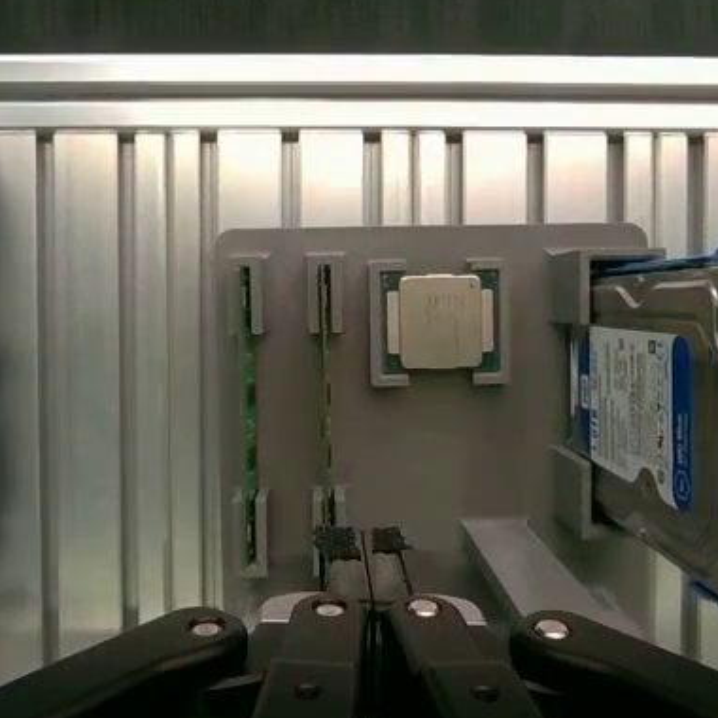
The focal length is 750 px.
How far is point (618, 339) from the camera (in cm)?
29.6
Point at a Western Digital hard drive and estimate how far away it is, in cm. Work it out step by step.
Location: (698, 439)
Endpoints: (695, 267), (697, 582)
Span in pixels = √((697 - 695)² + (582 - 267)²) = 315 px
Actual span ≈ 10.1 cm
Depth = focal length · actual span / span in pixels = 750 · 10.1 / 315 = 24.0 cm
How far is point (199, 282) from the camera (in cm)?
36.3
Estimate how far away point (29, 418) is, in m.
0.361
